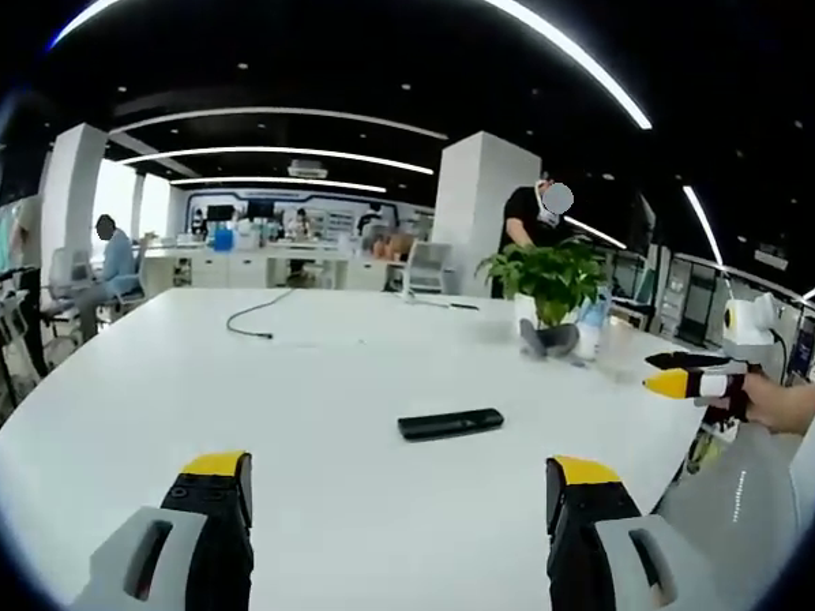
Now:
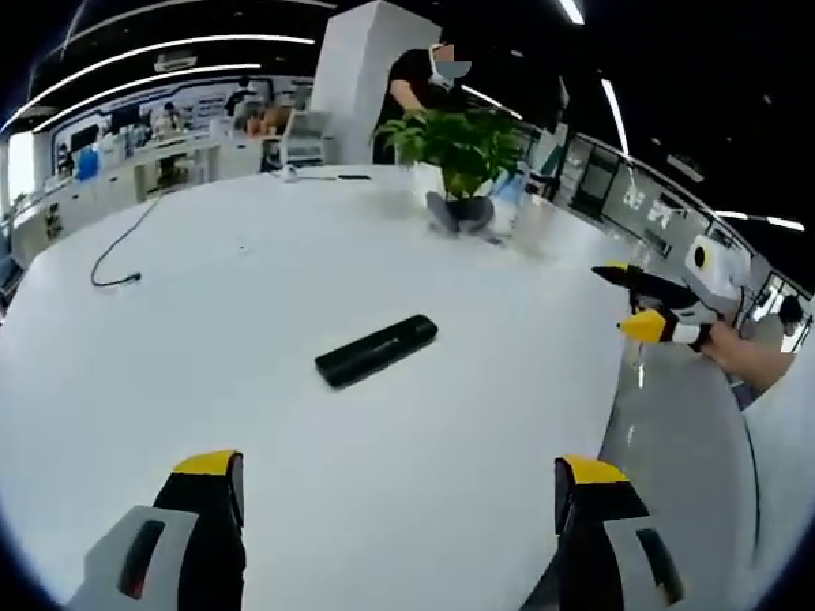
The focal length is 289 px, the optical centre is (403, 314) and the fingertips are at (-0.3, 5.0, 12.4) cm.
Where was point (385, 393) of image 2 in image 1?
[450, 458]
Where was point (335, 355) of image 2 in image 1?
[416, 420]
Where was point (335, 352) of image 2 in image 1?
[417, 418]
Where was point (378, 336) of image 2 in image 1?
[455, 415]
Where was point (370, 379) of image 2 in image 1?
[439, 444]
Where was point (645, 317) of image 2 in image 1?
[669, 373]
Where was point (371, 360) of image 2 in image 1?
[444, 430]
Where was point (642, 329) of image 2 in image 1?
[667, 385]
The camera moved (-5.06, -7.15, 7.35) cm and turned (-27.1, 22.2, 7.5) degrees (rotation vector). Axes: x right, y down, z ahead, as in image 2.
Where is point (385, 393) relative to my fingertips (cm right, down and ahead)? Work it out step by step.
Match in image 1: (450, 458)
Lens distortion: too large to triangulate
Depth: about 27.5 cm
Right of the camera: about -1.9 cm
Down from the camera: about 7.8 cm
Offset = (right, down, depth) - fingertips = (-1.9, 7.8, 27.5) - (-0.3, 5.0, 12.4) = (-1.6, 2.8, 15.1) cm
Would the fingertips close on that exact spot? no
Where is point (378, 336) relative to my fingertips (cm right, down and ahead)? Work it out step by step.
Match in image 1: (455, 415)
Lens distortion: too large to triangulate
Depth: about 31.9 cm
Right of the camera = (x - centre x) * depth / focal length = (378 - 403) * 31.9 / 289 = -2.8 cm
Down from the camera = (y - centre y) * depth / focal length = (336 - 314) * 31.9 / 289 = 2.4 cm
Offset = (right, down, depth) - fingertips = (-2.8, 2.4, 31.9) - (-0.3, 5.0, 12.4) = (-2.5, -2.6, 19.5) cm
Would the fingertips close on that exact spot? no
